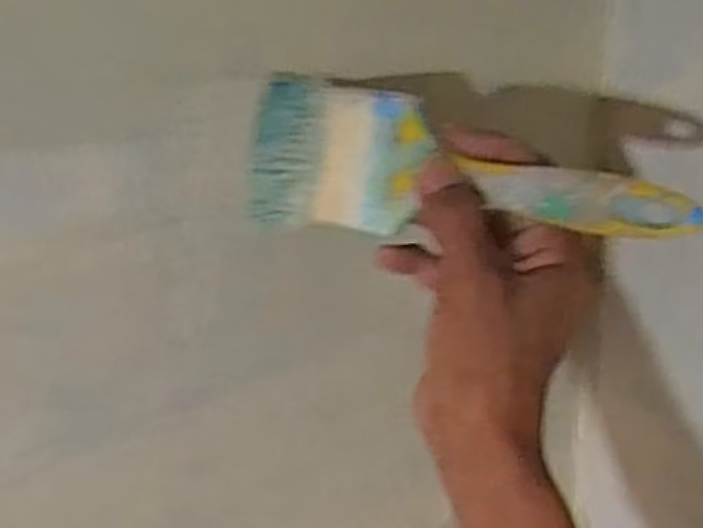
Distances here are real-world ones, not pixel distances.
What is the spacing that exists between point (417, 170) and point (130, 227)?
0.403ft

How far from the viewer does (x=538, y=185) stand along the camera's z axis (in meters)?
0.351

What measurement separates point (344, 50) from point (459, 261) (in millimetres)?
127

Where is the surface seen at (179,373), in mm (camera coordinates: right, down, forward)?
(-79, 51, 402)

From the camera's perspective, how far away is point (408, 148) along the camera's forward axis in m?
0.373

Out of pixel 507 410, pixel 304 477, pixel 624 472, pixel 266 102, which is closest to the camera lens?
pixel 507 410

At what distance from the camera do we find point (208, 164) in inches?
14.57

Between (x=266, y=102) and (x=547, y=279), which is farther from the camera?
(x=266, y=102)

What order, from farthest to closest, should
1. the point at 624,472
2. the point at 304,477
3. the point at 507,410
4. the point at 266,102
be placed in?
1. the point at 624,472
2. the point at 304,477
3. the point at 266,102
4. the point at 507,410

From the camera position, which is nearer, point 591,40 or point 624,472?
point 591,40

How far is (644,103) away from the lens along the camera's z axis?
520mm

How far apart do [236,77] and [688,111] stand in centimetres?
28.7

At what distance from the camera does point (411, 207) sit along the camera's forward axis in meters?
0.377

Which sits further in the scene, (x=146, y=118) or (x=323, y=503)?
(x=323, y=503)

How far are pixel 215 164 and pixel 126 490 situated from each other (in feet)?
0.515

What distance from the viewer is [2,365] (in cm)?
34.3

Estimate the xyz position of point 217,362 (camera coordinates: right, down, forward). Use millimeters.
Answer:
(-64, 47, 415)

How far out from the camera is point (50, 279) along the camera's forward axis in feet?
1.132

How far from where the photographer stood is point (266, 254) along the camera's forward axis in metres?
0.402

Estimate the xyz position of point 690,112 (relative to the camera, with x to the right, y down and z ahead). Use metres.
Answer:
(0.203, -0.090, 0.506)

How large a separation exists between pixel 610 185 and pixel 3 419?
0.847ft

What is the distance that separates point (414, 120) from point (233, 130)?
7.8cm

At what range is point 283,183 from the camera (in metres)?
0.392
